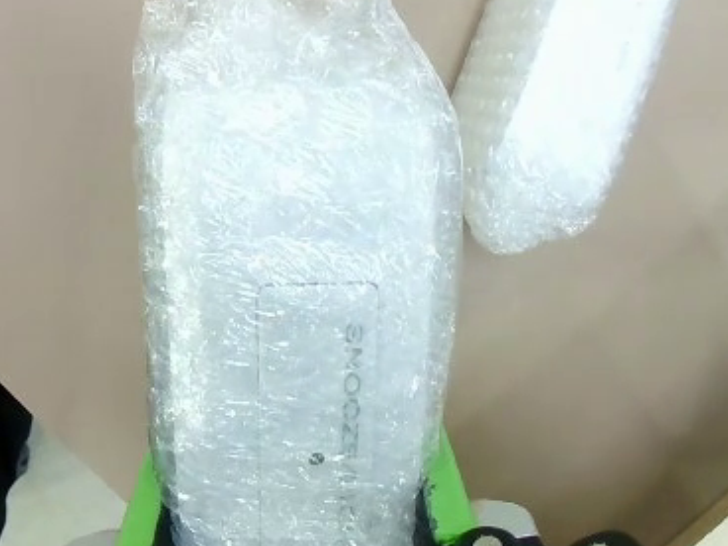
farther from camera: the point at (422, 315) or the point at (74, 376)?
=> Of the point at (422, 315) and the point at (74, 376), the one with the larger depth is the point at (74, 376).
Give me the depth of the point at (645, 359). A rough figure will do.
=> The depth of the point at (645, 359) is 381 millimetres.
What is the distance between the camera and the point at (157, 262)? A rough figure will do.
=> Along the camera's viewing axis, the point at (157, 262) is 110 millimetres out.
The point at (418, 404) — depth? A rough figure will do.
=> In this image, the depth of the point at (418, 404) is roughly 121 millimetres.
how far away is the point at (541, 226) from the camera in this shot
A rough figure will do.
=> The camera is separated from the point at (541, 226) by 269 millimetres.
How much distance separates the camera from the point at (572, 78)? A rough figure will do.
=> The camera is separated from the point at (572, 78) by 249 millimetres.
